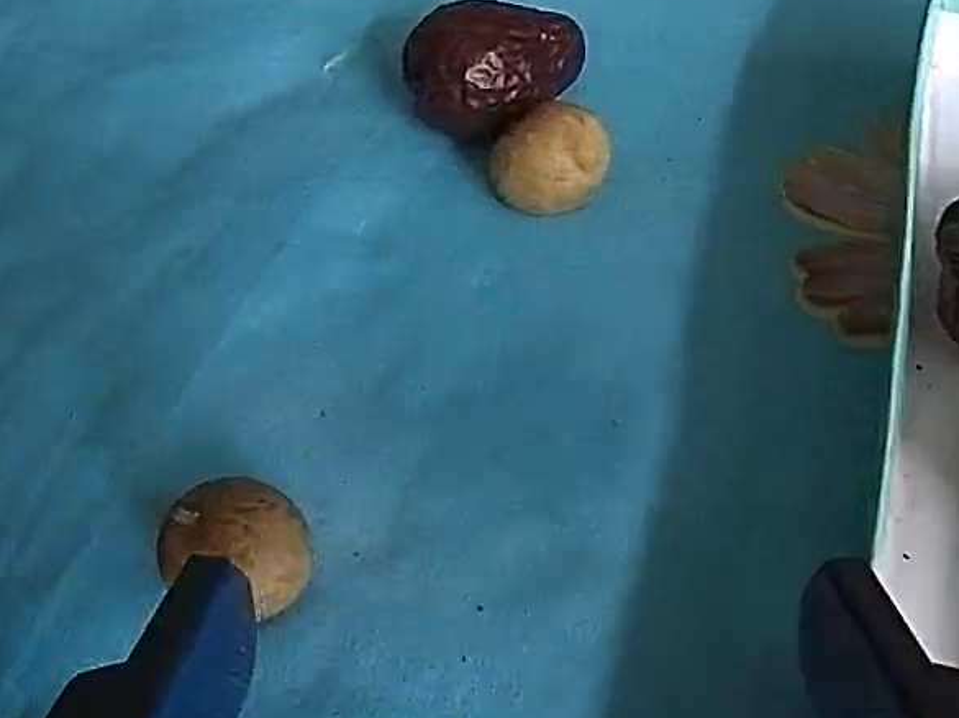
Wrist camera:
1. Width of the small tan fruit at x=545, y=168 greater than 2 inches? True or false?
False.
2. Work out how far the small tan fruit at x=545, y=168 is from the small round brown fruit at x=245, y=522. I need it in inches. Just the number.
3.8
